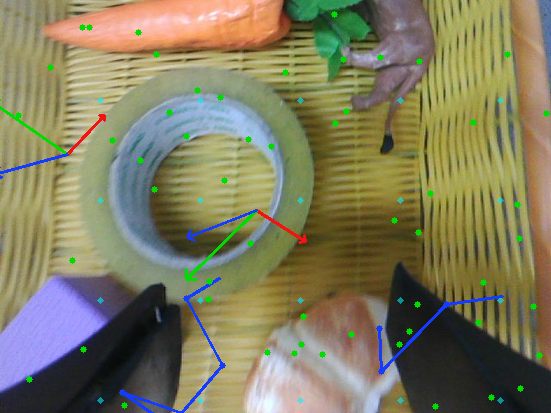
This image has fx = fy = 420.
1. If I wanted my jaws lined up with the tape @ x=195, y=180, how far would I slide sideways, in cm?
Left: 5.0 cm
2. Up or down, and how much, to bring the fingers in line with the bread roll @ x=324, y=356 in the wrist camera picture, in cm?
Down: 5.9 cm
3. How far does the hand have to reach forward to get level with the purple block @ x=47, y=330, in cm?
~4.5 cm
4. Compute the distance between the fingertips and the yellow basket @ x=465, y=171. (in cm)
~14.7 cm
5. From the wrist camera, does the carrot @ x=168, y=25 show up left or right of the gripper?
Left
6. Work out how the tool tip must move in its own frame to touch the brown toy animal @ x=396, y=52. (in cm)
Right: 6.5 cm, up: 6.2 cm, forward: 15.3 cm
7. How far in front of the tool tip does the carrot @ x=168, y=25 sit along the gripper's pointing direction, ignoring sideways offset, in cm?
~15.8 cm
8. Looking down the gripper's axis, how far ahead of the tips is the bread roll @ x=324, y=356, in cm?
~5.1 cm
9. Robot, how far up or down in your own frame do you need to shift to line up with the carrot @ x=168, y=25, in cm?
Up: 7.7 cm
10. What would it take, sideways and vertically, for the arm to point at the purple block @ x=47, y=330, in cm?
Left: 9.5 cm, down: 4.1 cm
